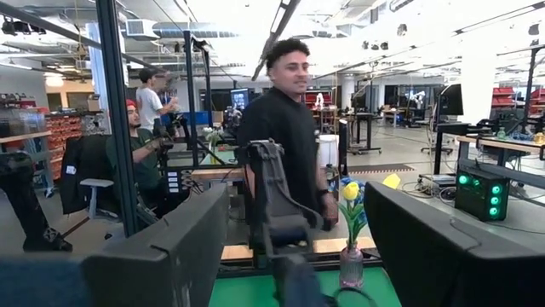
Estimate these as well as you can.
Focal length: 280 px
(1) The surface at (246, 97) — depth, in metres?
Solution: 3.40 m
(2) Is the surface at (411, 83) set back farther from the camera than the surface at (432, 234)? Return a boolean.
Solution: True
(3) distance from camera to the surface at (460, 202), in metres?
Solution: 3.19 m
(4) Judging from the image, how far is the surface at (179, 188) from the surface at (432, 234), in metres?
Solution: 2.29 m
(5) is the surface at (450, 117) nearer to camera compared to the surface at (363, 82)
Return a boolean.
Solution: True
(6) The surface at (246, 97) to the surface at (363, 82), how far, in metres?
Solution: 2.79 m
